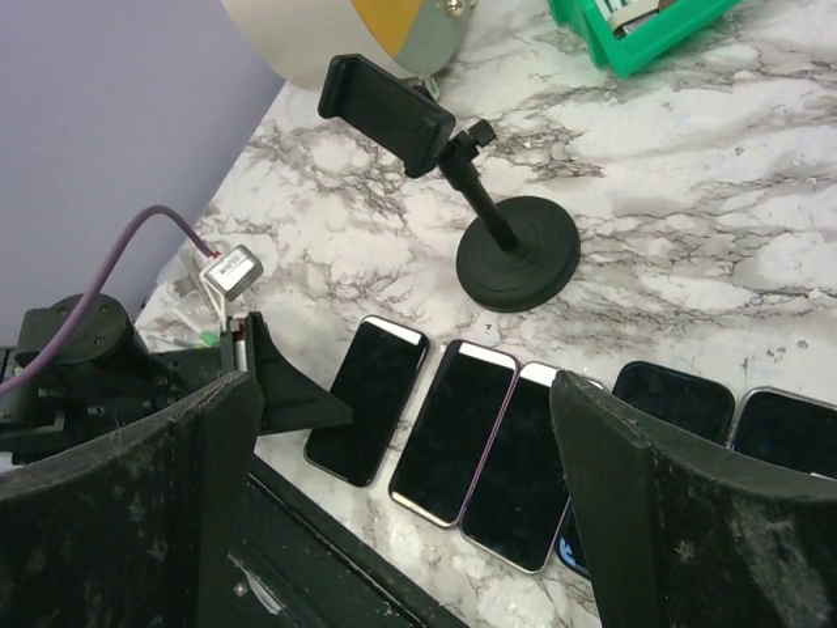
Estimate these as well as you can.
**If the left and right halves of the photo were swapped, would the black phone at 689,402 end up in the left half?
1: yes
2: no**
1

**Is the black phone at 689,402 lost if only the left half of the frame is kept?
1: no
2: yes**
2

